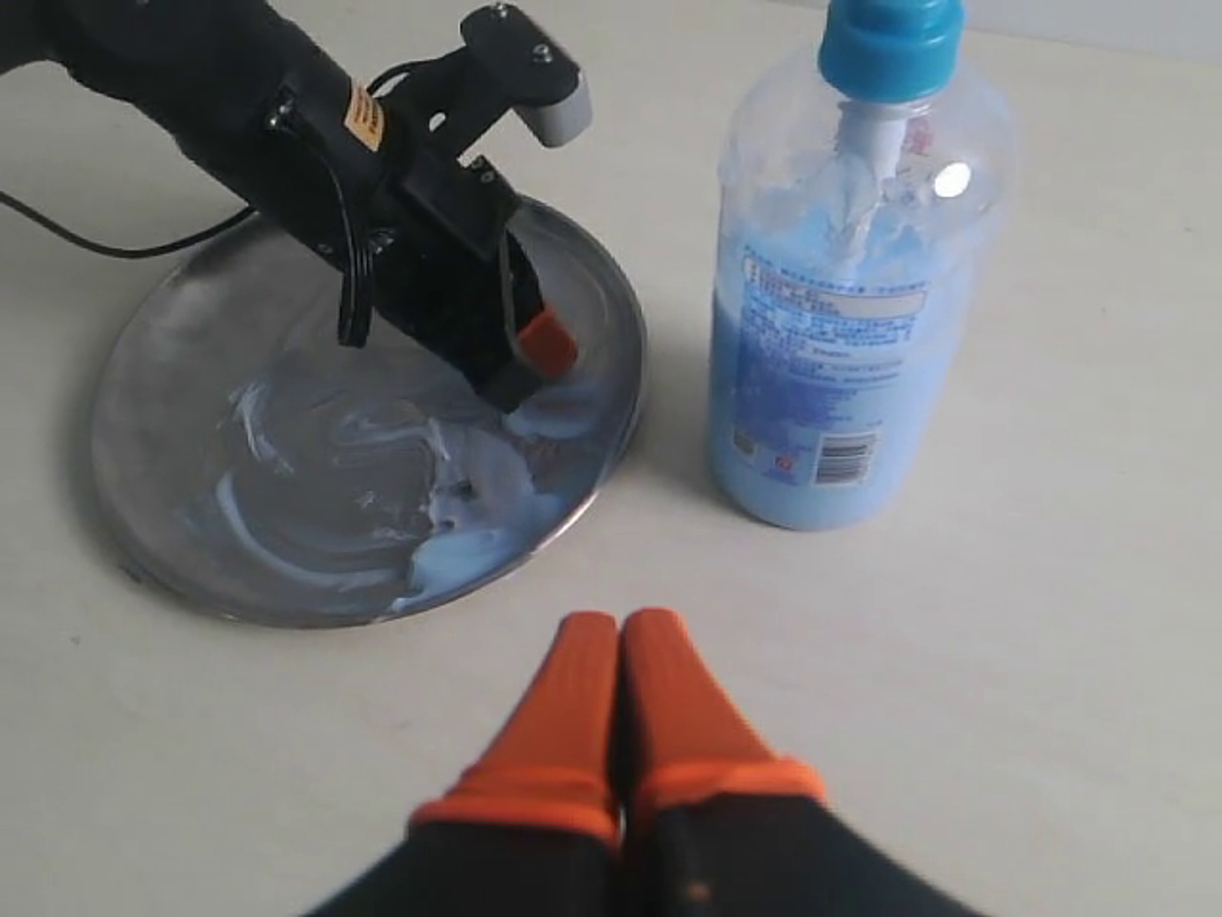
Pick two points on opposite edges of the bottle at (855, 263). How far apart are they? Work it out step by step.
Real size ≈ 8.0 cm
Edges: (716, 257), (977, 270)
Size in pixels = sqrt((977 - 716)^2 + (270 - 257)^2) = 261 px
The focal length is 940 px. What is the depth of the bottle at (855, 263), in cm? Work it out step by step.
Depth = focal length * real size / size in pixels = 940 * 8.0 / 261 = 28.8 cm
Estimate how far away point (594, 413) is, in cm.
44.1
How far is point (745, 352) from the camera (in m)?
0.326
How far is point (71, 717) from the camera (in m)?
0.379
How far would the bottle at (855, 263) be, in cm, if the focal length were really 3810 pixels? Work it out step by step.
Depth = focal length * real size / size in pixels = 3810 * 8.0 / 261 = 116.8 cm
